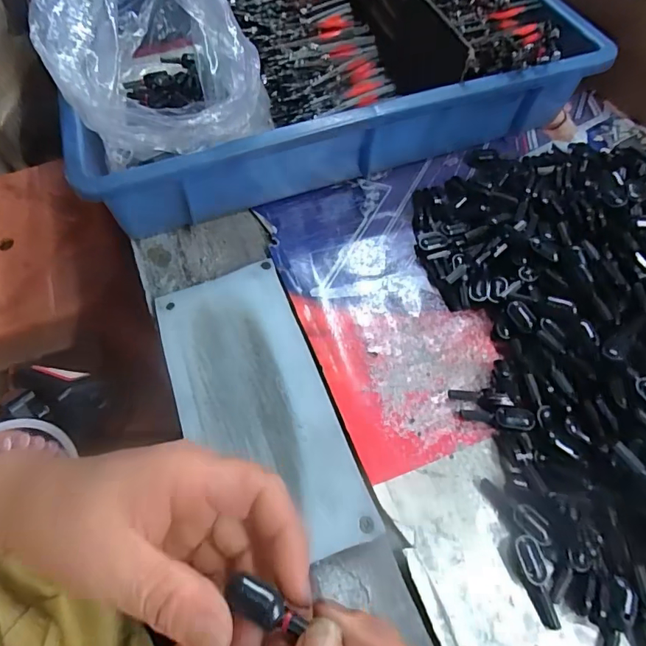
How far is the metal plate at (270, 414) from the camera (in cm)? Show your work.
Edges: (199, 283), (319, 562)
Actual span ≈ 19.7 cm
Span in the image = √((319 - 199)² + (562 - 283)²) = 304 px
Focal length ≈ 480 px
Distance = focal length · actual span / span in the image = 480 · 19.7 / 304 = 31.1 cm
